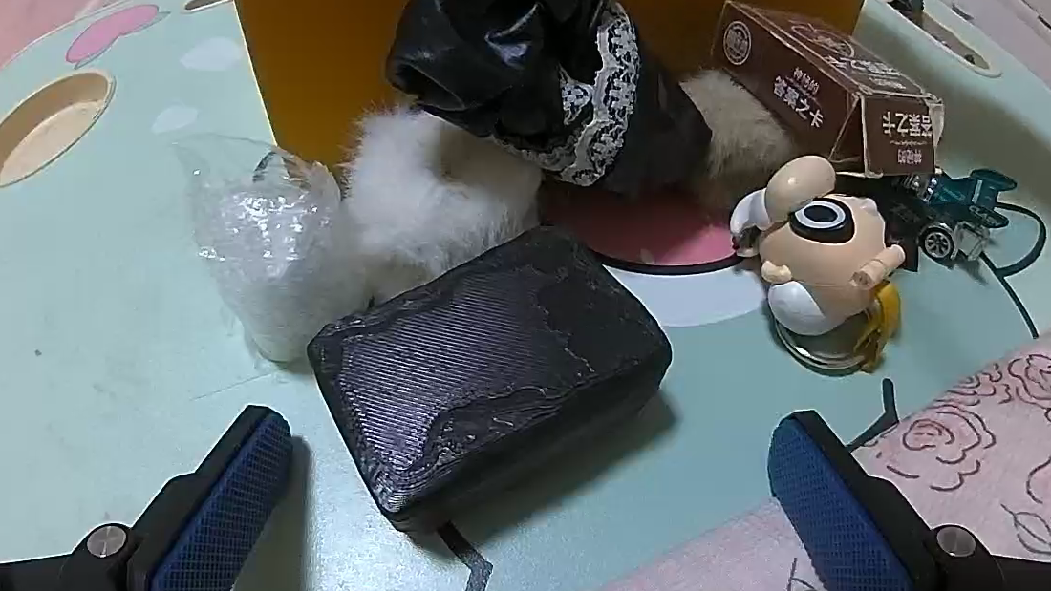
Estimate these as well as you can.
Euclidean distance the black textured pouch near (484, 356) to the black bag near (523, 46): 5.9 centimeters
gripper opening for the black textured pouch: 3.9 centimeters
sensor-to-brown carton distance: 12.2 centimeters
